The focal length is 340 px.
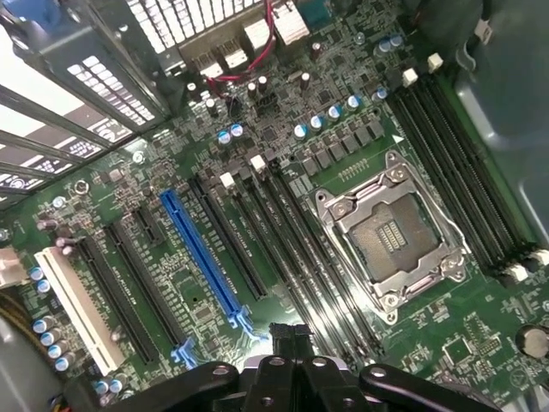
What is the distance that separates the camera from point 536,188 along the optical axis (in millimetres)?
219

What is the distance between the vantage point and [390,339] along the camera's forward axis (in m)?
0.229

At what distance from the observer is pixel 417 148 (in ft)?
0.757

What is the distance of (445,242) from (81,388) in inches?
9.92

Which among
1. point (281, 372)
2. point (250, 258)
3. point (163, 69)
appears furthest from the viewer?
point (250, 258)

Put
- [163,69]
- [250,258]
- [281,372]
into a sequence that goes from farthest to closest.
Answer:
[250,258]
[163,69]
[281,372]

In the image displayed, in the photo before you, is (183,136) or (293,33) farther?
(183,136)

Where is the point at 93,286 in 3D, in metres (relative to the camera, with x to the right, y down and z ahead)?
(-0.117, 0.049, 0.217)

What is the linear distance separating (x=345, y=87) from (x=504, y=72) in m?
0.094

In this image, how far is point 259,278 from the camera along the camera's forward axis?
8.82 inches

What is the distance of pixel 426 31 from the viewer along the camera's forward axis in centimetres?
23.0

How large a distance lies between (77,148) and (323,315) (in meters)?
0.186

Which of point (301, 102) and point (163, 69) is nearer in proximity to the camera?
point (163, 69)

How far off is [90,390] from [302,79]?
0.788ft

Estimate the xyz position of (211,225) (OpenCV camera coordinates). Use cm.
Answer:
(-4.1, 1.0, 22.3)

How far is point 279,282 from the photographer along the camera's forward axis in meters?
0.225

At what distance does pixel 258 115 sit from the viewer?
0.226 meters

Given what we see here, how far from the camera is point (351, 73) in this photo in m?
0.231

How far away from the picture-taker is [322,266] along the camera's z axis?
0.742 feet

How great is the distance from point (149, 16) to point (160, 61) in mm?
36

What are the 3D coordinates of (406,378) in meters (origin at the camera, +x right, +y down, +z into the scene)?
(0.039, 0.049, 0.098)

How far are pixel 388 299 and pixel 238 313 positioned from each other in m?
0.100

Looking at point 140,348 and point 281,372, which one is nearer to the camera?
point 281,372
